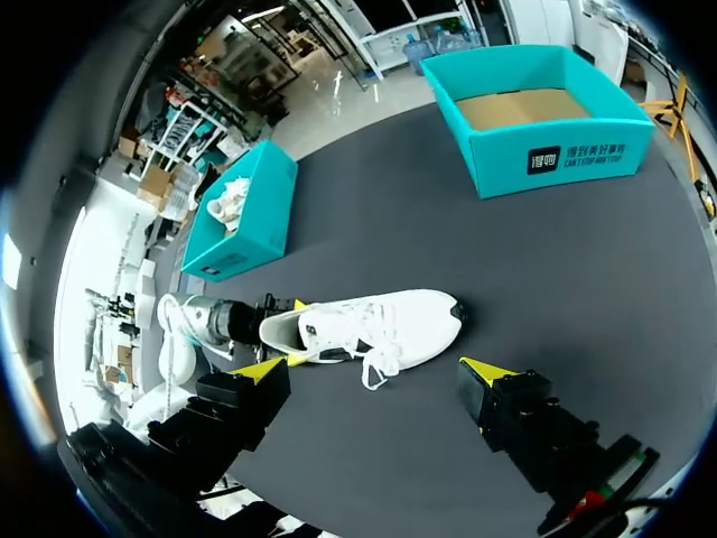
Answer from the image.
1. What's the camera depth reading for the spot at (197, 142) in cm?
232.7 centimetres.
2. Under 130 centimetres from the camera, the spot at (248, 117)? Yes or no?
No.
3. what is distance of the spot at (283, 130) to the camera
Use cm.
254.0 centimetres.
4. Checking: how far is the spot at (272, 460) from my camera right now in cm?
38.2 centimetres.
